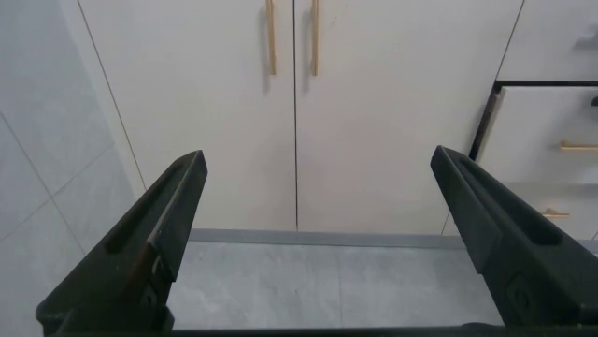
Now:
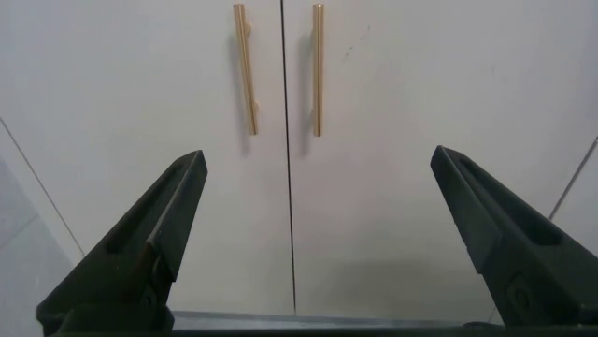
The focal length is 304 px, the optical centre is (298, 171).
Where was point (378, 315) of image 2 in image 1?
[358, 232]
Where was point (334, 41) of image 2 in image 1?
[325, 15]
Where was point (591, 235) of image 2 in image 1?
[504, 160]
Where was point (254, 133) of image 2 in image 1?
[273, 73]
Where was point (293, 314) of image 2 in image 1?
[295, 230]
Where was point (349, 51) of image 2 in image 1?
[334, 21]
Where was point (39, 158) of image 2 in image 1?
[128, 92]
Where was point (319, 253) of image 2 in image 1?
[313, 172]
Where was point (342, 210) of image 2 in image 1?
[330, 136]
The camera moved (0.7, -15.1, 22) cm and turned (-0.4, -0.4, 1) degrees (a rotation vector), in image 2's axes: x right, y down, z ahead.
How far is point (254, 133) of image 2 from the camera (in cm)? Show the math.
In image 1: (273, 73)
Lens distortion: small
Without the rotation = (273, 73) rotated by (0.4, 0.4, -1) degrees = (273, 71)
Shift in y = 71 - 133 = -62 px
Pixels from centre = 71 - 171 = -100 px
Depth = (focal length × move down - pixels from centre × move ahead) / shift = (304 × (-15.1) - (-100) × 22) / (-62) = (-4590.4 - (-2200)) / (-62) = -2390.4 / (-62) = 38.6 cm
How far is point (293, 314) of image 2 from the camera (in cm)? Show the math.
In image 1: (295, 230)
Lens distortion: small
Without the rotation = (295, 230) rotated by (0.4, 0.4, -1) degrees = (298, 228)
Shift in y = 228 - 314 = -86 px
Pixels from centre = 228 - 171 = 57 px
Depth = (focal length × move down - pixels from centre × move ahead) / shift = (304 × (-15.1) - 57 × 22) / (-86) = (-4590.4 - 1254) / (-86) = -5844.4 / (-86) = 68.0 cm
